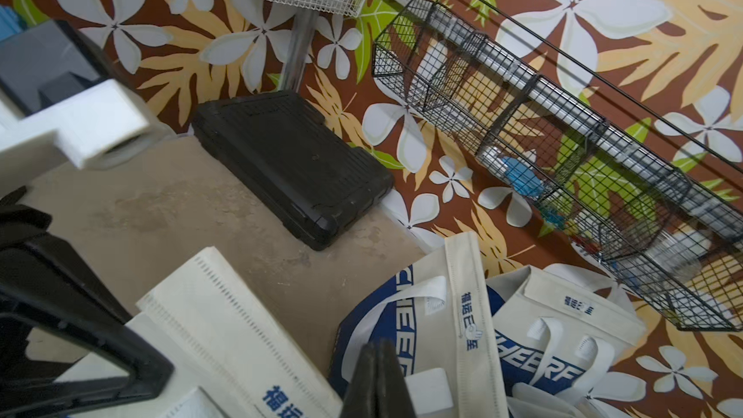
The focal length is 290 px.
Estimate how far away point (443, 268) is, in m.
0.31
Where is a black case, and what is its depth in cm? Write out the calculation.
Position in the image: (317, 180)
Edge pixels: (234, 98), (357, 218)
Span in pixels = sqrt((357 - 234)^2 + (218 - 98)^2) = 172 px
Real span: about 35.7 cm
Distance = focal length * real span / span in pixels = 290 * 35.7 / 172 = 60.2 cm
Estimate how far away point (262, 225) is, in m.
0.53
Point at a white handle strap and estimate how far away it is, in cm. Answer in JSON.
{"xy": [431, 287], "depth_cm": 29.0}
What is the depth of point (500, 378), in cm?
20.6
